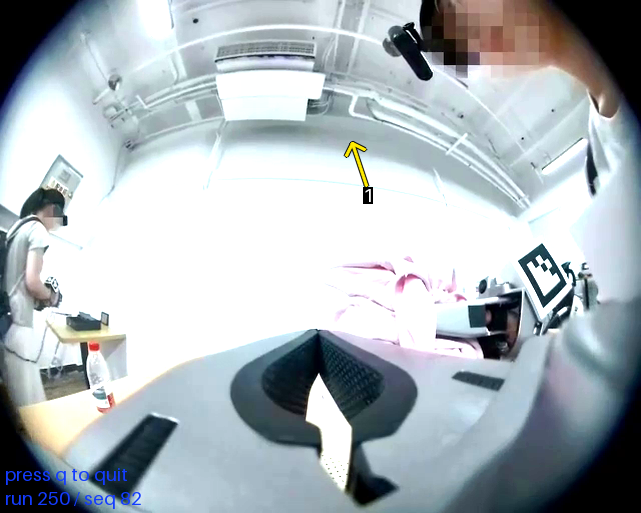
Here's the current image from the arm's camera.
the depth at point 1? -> About 5.1 ft.
